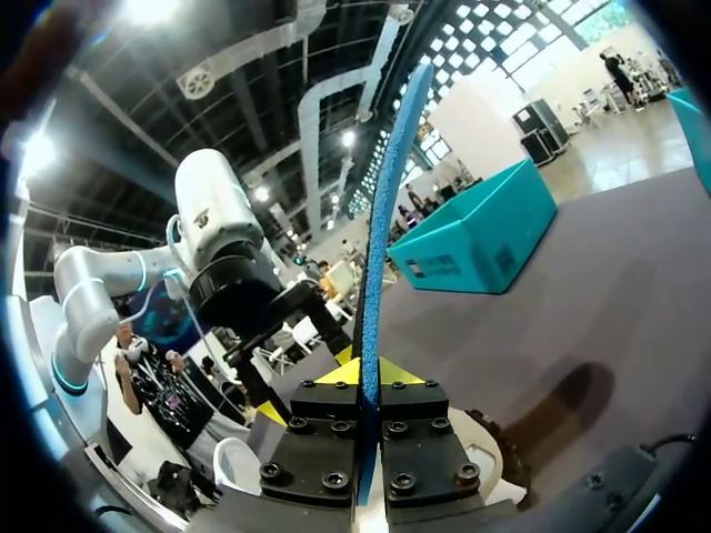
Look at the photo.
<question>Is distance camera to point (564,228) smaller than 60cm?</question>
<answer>yep</answer>
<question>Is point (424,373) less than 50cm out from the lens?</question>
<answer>yep</answer>
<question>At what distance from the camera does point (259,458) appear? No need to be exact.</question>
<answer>around 34cm</answer>
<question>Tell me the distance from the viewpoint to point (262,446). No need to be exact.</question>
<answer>around 38cm</answer>
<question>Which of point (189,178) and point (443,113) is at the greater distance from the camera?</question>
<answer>point (443,113)</answer>
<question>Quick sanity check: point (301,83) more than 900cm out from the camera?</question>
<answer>nope</answer>
